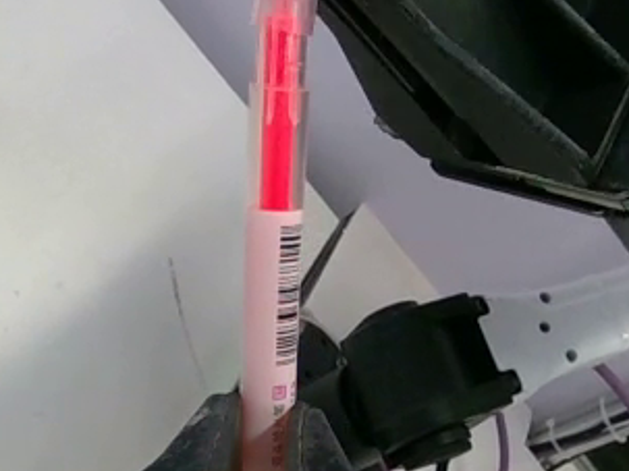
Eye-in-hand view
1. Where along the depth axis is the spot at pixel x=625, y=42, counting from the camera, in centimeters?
17.0 centimeters
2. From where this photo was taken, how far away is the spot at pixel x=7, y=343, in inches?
15.8 inches
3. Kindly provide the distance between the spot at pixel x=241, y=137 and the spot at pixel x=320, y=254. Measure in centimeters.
11.4 centimeters
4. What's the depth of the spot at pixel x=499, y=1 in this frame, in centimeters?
15.4 centimeters
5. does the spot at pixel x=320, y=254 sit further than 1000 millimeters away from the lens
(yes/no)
no
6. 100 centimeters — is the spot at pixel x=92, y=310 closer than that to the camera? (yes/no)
yes
